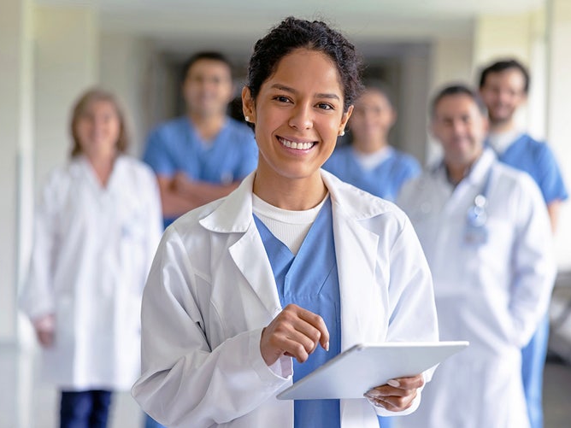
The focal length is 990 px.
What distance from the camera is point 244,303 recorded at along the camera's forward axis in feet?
5.12

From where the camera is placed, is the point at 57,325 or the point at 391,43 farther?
the point at 391,43

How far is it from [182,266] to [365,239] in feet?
1.00

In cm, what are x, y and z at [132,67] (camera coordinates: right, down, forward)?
(-156, -150, 1012)

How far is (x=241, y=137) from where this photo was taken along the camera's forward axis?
12.9 ft

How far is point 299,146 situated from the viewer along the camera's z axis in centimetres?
158

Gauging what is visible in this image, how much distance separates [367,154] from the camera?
15.6 ft

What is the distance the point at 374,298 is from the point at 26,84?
6.02m

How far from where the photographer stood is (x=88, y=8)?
825 cm

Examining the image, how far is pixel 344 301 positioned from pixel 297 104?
322 mm

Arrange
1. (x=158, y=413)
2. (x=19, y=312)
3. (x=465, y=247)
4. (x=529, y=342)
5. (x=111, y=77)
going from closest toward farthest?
(x=158, y=413)
(x=465, y=247)
(x=529, y=342)
(x=19, y=312)
(x=111, y=77)

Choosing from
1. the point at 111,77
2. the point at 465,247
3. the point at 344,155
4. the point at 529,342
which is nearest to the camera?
the point at 465,247

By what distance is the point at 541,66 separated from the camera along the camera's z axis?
28.9 ft

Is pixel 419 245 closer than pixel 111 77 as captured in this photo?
Yes

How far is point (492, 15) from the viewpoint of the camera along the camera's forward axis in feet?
29.0

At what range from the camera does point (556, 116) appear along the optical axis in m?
6.84

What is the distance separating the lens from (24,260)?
738 cm

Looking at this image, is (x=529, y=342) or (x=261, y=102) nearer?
(x=261, y=102)

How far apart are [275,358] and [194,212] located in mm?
330

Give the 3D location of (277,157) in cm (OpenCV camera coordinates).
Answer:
(-1, -9, 159)

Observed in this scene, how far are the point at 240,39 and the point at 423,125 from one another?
2.33 meters

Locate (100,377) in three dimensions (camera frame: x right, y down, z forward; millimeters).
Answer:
(-704, 621, 3760)

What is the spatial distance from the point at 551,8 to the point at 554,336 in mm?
2276
